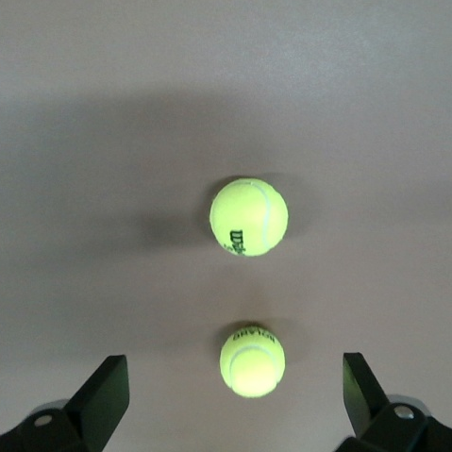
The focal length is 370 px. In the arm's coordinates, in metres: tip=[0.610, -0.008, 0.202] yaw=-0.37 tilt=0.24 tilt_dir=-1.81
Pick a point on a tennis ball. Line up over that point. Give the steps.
Tennis ball: pixel (248, 215)
Going straight down, the gripper lands at: (238, 239)
Gap right in the image ≈ 0.008 m
Gap up in the image ≈ 0.020 m
Image right, in the arm's axes = (cos(yaw), sin(yaw)) = (cos(-0.37), sin(-0.37)) = (0.932, -0.362)
Image up, in the arm's axes = (-sin(yaw), cos(yaw)) = (0.362, 0.932)
Move = gap right × image right + gap up × image up = 0.008 × (0.932, -0.362) + 0.020 × (0.362, 0.932) = (0.015, 0.016) m
New position = tip + move = (0.610, -0.008) + (0.015, 0.016) = (0.625, 0.008) m
Length of the move = √(0.015² + 0.016²) = 0.022 m
Lined up before moving (within 0.02 m)? 0.022 ≥ 0.02, so no
